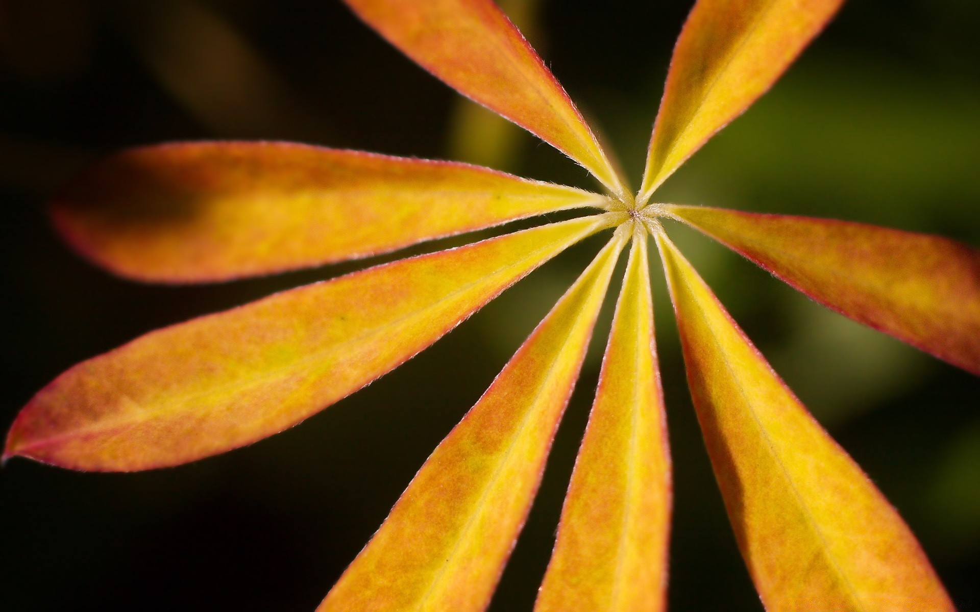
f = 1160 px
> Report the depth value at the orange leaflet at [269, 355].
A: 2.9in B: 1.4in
A
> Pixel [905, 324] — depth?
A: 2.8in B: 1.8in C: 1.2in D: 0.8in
A
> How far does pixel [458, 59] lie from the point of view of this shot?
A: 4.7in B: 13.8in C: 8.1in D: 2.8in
D
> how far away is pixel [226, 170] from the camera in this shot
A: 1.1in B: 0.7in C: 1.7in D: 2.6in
D
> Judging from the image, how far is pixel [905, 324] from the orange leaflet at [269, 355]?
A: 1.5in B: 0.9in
A
